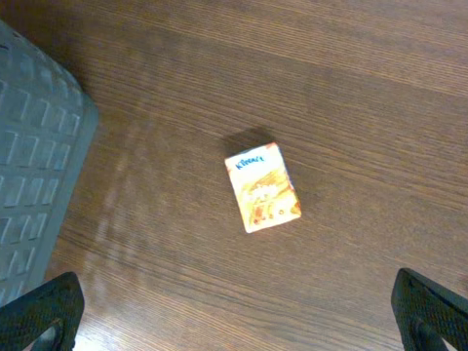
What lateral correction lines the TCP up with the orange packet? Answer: It comes to 2.3 cm to the right.
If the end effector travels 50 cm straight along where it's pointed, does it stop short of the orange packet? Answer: No.
